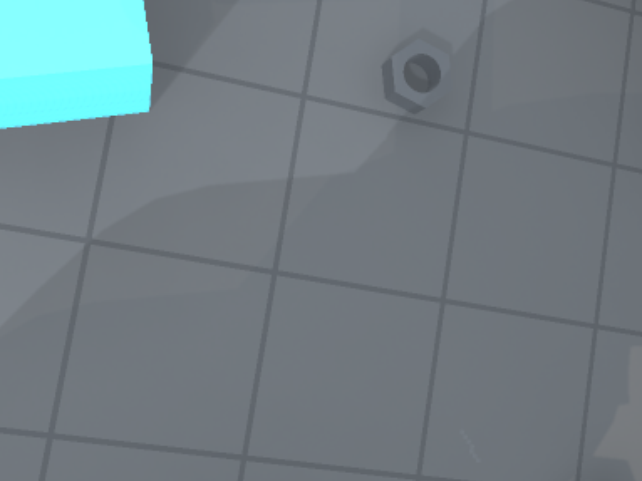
(1) Let me know the depth of the nut at (431, 69).
Solution: 11.7 cm
(2) Depth reading at point (287, 295)?
Solution: 11.2 cm
(3) Calculate the distance from point (158, 61) to point (388, 87).
Solution: 3.6 cm
